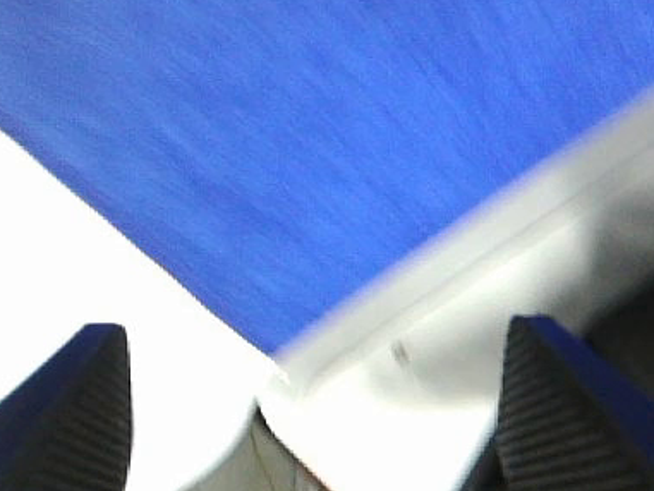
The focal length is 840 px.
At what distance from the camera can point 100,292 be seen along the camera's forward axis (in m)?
0.248

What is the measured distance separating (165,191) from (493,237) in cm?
10.4

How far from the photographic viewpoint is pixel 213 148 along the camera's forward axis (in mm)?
229

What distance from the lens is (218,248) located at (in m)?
0.248

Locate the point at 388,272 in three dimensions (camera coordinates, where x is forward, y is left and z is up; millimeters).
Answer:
(267, -19, -8)

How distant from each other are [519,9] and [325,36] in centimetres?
5.4

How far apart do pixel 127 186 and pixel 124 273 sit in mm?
29

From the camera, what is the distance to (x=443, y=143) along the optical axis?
0.244 metres

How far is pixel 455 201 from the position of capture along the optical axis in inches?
10.11

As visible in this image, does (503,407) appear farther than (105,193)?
No

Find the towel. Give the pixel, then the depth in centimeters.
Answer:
(284,24), 21.3 centimeters

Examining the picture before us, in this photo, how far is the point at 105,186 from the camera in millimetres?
229

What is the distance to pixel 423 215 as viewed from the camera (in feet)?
0.844

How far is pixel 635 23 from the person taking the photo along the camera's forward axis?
9.27 inches

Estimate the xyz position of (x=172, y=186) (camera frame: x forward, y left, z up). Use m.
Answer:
(0.233, 0.043, 0.016)

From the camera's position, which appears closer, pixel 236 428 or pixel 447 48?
pixel 447 48

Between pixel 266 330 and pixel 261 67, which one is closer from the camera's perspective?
pixel 261 67
